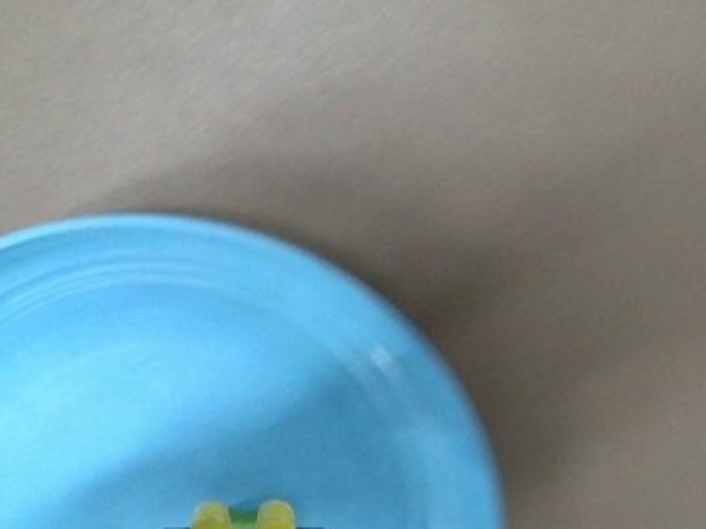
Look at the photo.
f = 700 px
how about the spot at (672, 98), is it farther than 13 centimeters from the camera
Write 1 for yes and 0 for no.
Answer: 1
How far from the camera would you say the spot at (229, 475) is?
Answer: Roughly 20 centimeters from the viewpoint.
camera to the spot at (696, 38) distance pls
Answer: Looks like 20 centimeters.
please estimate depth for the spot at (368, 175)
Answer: The depth is 20 centimeters.
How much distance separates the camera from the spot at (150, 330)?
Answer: Around 19 centimeters.
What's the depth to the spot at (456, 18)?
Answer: Its depth is about 19 centimeters.
